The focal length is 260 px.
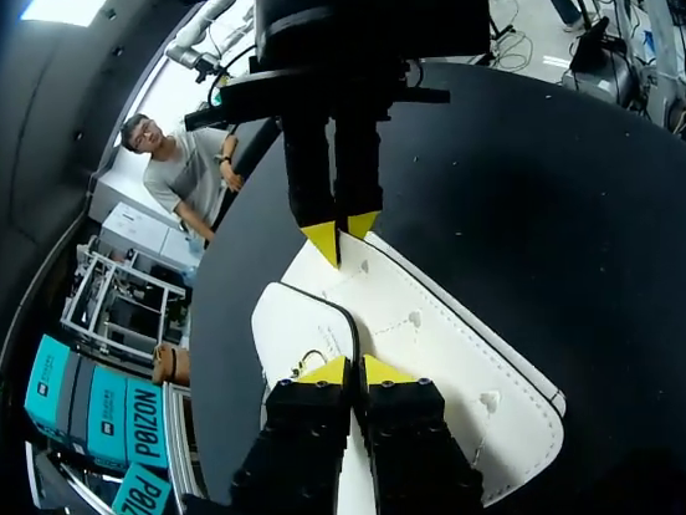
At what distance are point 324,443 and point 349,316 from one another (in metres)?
0.075

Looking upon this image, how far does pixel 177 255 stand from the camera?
3.708 meters

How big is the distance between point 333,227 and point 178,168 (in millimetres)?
1430

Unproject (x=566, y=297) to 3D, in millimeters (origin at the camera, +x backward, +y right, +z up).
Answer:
(-97, 113, -20)

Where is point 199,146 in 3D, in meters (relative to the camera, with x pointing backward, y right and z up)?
(-1.221, -0.807, 0.623)

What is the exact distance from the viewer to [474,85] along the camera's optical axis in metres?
0.195

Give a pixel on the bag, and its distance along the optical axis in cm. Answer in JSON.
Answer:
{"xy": [455, 366], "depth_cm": 8.8}

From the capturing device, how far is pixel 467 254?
150 millimetres

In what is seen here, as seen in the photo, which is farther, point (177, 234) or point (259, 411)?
point (177, 234)

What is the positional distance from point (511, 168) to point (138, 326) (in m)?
3.523

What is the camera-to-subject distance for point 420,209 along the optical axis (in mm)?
192

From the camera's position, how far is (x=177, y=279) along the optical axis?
3404 mm

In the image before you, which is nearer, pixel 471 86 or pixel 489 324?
pixel 489 324

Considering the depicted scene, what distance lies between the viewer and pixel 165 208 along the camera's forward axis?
1.214 metres

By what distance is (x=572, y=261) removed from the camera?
9.9 centimetres

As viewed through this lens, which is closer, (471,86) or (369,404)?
(369,404)

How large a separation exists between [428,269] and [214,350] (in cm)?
39.0

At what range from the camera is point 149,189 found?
1.144 meters
